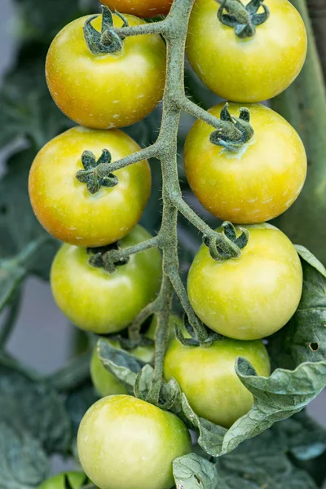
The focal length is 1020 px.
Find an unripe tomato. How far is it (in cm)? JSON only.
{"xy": [74, 194], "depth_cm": 32.9}
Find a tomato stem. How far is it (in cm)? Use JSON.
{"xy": [114, 33], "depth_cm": 30.8}
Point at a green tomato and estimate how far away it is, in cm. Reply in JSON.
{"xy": [248, 286], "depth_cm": 31.8}
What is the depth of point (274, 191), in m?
0.319
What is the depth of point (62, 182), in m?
0.330
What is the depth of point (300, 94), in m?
0.373
